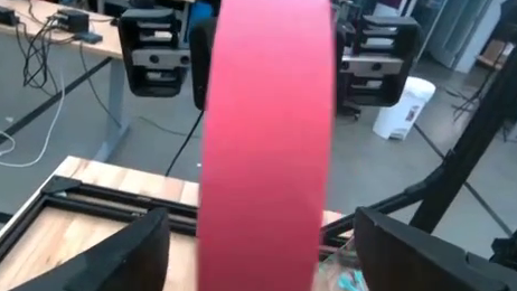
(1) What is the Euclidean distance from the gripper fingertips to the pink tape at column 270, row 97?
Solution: 52 millimeters.
